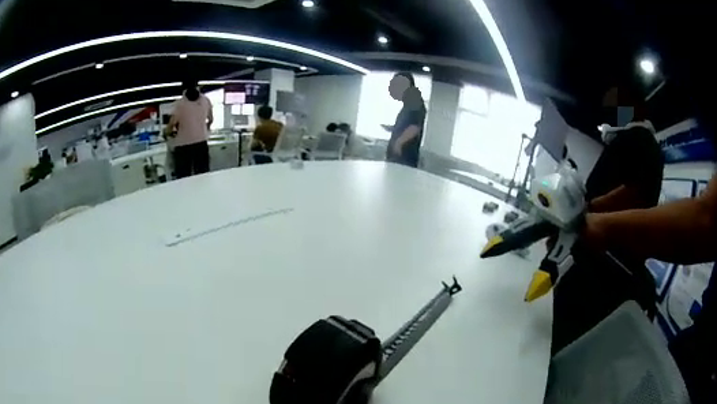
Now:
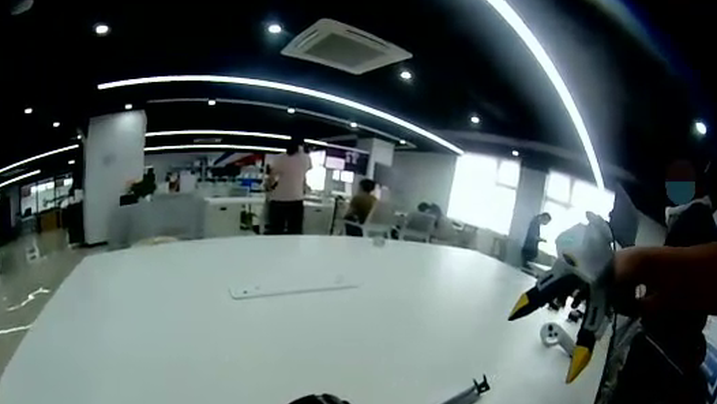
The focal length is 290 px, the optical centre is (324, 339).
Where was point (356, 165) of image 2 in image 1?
[257, 97]
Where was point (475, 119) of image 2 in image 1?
[382, 39]
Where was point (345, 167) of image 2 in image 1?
[246, 100]
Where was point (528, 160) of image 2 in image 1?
[439, 75]
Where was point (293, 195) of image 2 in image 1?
[197, 137]
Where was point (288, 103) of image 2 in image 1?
[179, 49]
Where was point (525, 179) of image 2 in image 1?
[437, 93]
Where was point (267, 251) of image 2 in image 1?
[185, 193]
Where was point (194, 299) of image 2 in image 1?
[124, 259]
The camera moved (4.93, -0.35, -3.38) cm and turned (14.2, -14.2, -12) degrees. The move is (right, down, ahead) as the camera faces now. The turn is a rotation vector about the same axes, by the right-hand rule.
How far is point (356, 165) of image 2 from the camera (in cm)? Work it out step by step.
Same point in image 1: (257, 97)
Lens distortion: too large to triangulate
Depth by eye: about 336.7 cm
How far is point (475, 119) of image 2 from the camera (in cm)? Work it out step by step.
Same point in image 1: (382, 39)
Lens distortion: too large to triangulate
Depth by eye: about 329.2 cm
